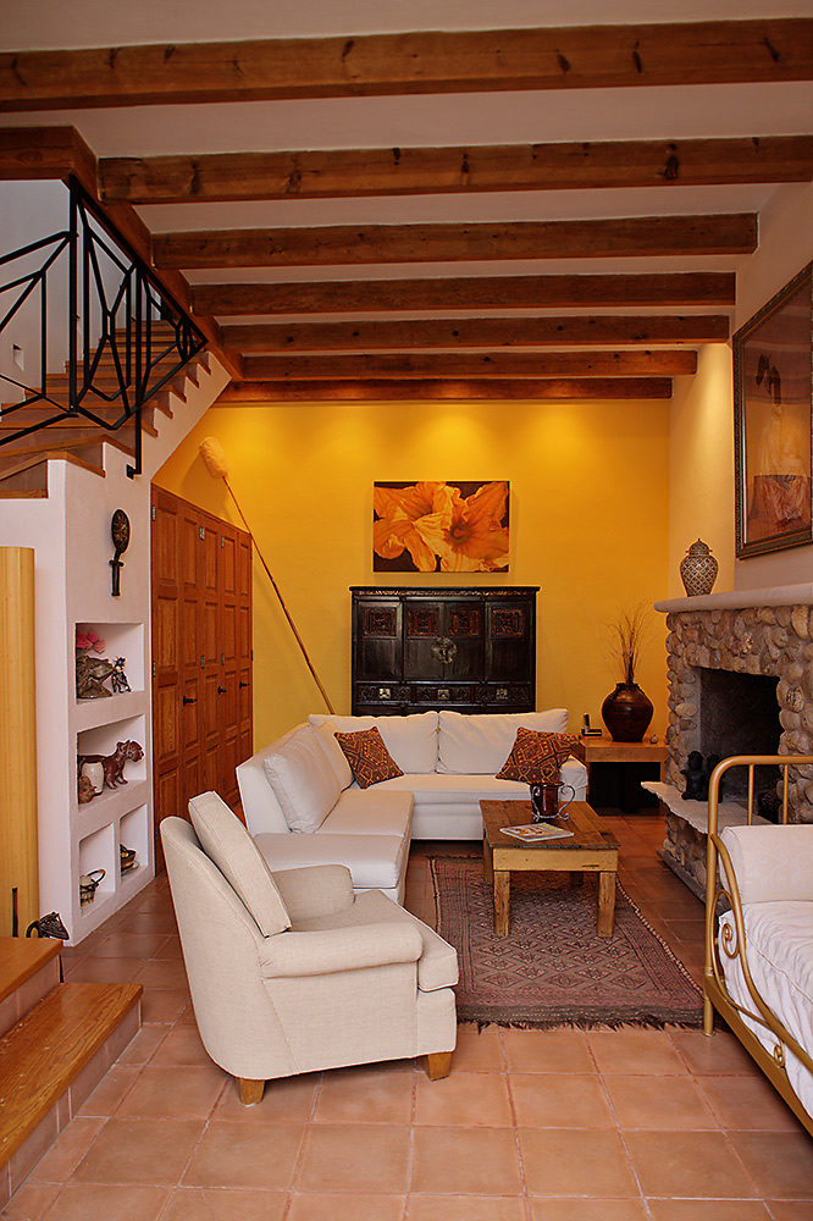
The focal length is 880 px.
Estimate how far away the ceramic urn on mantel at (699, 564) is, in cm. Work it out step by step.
Edges: (699, 539), (699, 595)
Physical size ≈ 35.3 cm
Size in the image = 595 − 539 = 56 px
Distance = focal length × physical size / size in the image = 880 × 35.3 / 56 = 554.7 cm
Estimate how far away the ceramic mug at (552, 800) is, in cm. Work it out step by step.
Edges: (530, 797), (574, 797)
Physical size ≈ 23.1 cm
Size in the image = 574 − 530 = 44 px
Distance = focal length × physical size / size in the image = 880 × 23.1 / 44 = 462.0 cm
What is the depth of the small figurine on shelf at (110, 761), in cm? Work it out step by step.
Edges: (77, 774), (143, 754)
Physical size ≈ 38.7 cm
Size in the image = √((143 − 77)² + (774 − 754)²) = 69 px
Distance = focal length × physical size / size in the image = 880 × 38.7 / 69 = 493.6 cm
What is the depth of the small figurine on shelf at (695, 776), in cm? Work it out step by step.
Edges: (693, 750), (695, 800)
Physical size ≈ 29.6 cm
Size in the image = √((695 − 693)² + (800 − 750)²) = 50 px
Distance = focal length × physical size / size in the image = 880 × 29.6 / 50 = 521.0 cm
